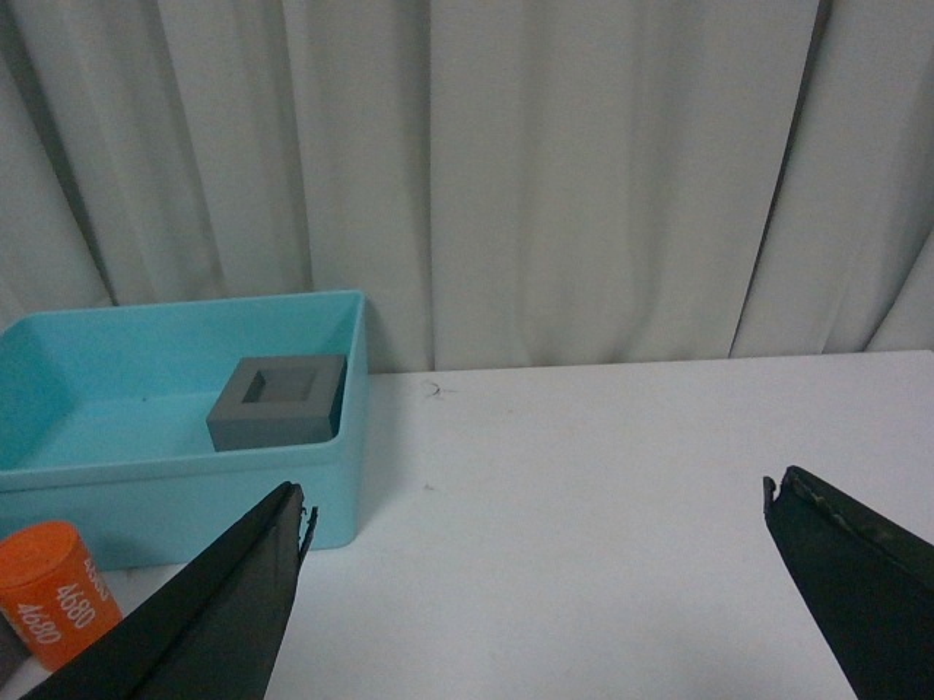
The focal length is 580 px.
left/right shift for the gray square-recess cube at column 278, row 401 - 16 centimeters to the left.
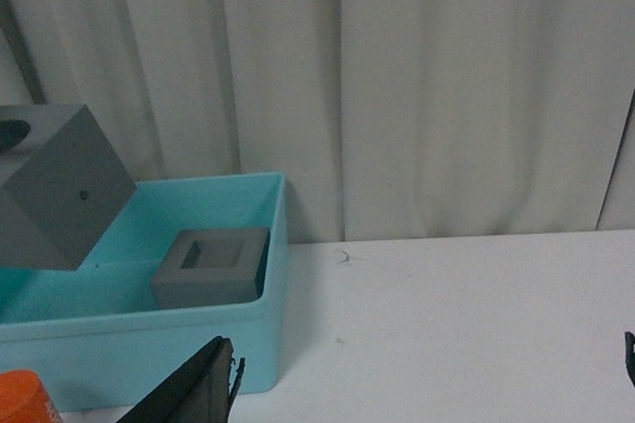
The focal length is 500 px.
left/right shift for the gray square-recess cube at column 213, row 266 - 16 centimeters to the left.
